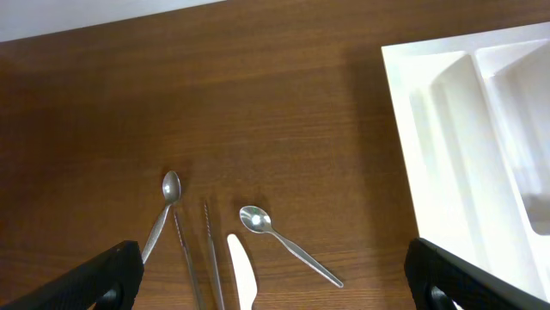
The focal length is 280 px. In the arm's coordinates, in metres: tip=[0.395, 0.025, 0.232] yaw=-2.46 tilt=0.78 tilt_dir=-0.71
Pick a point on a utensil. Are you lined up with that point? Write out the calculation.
Utensil: pixel (254, 218)
Where the gripper would land, going straight down: (310, 249)
Gap right in the picture: about -0.066 m
Gap up in the picture: about 0.034 m
Picture right, in the arm's axes = (cos(yaw), sin(yaw)) = (cos(-2.46), sin(-2.46)) = (-0.777, -0.630)
Picture up, in the arm's axes = (-sin(yaw), cos(yaw)) = (0.630, -0.777)
Move = gap right * picture right + gap up * picture up = -0.066 * (-0.777, -0.630) + 0.034 * (0.630, -0.777) = (0.073, 0.015) m
Target = tip + move = (0.395, 0.025) + (0.073, 0.015) = (0.468, 0.040) m
Distance to move = sqrt(0.073^2 + 0.015^2) = 0.075 m
Lined up (within 0.02 m)? 0.075 >= 0.02, so no
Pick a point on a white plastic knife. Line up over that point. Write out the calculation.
White plastic knife: pixel (247, 288)
Where the gripper would land, going straight down: (310, 249)
Gap right in the picture: about -0.074 m
Gap up in the picture: about -0.045 m
Picture right, in the arm's axes = (cos(yaw), sin(yaw)) = (cos(-2.46), sin(-2.46)) = (-0.777, -0.630)
Picture up, in the arm's axes = (-sin(yaw), cos(yaw)) = (0.630, -0.777)
Move = gap right * picture right + gap up * picture up = -0.074 * (-0.777, -0.630) + (-0.045) * (0.630, -0.777) = (0.029, 0.082) m
Target = tip + move = (0.395, 0.025) + (0.029, 0.082) = (0.424, 0.107) m
Distance to move = sqrt(0.029^2 + 0.082^2) = 0.087 m
Already lined up (within 0.02 m)? 0.087 >= 0.02, so no
